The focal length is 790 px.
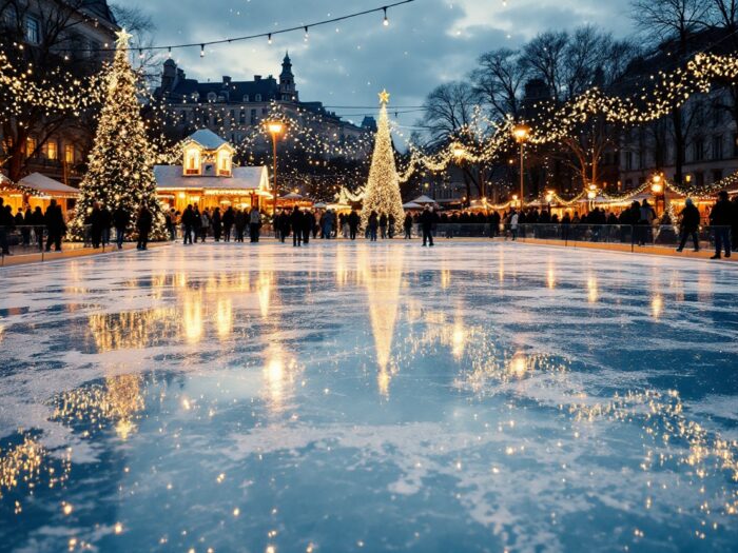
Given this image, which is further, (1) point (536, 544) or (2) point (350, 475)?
(2) point (350, 475)

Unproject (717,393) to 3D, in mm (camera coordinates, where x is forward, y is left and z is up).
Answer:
(5168, -2279, -765)

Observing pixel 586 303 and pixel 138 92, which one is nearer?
pixel 586 303

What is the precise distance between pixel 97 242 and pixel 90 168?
4.89m

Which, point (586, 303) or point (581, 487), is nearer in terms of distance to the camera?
point (581, 487)

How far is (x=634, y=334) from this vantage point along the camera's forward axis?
7762 mm

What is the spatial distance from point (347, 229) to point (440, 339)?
129 ft

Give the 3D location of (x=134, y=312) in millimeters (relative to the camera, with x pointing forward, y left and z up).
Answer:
(9719, 2886, -441)

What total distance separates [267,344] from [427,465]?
147 inches

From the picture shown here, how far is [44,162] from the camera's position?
54374mm

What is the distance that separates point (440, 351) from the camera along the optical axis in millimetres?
6754

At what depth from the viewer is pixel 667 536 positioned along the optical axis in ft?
9.29

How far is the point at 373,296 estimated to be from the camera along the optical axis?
11438mm

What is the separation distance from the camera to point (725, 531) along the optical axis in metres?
2.88

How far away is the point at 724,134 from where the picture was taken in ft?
188

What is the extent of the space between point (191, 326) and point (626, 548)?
641cm

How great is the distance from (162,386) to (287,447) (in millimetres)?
1801

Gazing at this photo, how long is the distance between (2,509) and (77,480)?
0.37 meters

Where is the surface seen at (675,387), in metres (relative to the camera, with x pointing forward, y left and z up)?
(5.36, -2.08, -0.75)

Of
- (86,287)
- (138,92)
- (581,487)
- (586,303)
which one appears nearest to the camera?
(581,487)

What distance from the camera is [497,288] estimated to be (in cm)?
1302

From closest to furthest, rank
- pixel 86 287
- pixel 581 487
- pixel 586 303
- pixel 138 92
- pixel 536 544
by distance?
pixel 536 544, pixel 581 487, pixel 586 303, pixel 86 287, pixel 138 92

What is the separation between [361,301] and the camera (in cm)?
1073
